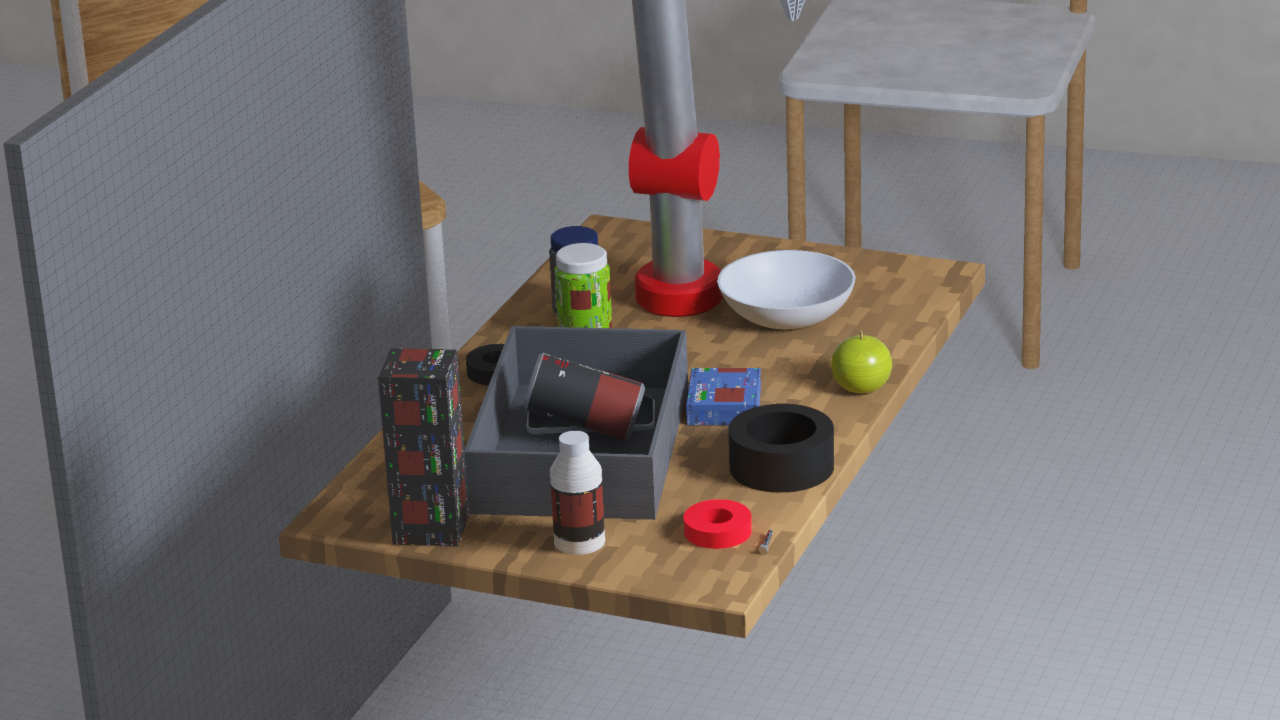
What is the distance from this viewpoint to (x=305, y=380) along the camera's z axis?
3.830 meters

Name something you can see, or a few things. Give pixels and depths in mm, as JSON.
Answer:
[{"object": "can", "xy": [584, 396], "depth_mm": 3365}, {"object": "jar", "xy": [583, 287], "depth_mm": 3585}]

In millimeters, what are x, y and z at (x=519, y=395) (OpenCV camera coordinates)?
(-137, 40, 3519)

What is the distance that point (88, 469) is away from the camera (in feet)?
11.049

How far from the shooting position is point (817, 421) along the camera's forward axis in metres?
3.338

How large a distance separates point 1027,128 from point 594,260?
134.7 centimetres

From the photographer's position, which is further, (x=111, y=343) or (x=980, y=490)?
(x=980, y=490)

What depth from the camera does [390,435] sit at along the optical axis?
3.173 m

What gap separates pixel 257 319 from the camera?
12.104 feet

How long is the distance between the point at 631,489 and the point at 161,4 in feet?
5.278

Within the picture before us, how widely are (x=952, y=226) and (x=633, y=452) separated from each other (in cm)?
212.8

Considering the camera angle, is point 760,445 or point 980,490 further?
point 980,490

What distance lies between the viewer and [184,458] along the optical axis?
11.703 ft

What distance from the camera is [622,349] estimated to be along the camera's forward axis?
3505 mm

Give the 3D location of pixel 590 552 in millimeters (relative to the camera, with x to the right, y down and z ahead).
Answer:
(-51, 199, 3202)

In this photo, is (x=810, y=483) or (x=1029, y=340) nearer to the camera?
(x=810, y=483)

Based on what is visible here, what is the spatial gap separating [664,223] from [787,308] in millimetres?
189

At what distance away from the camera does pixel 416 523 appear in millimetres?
3217
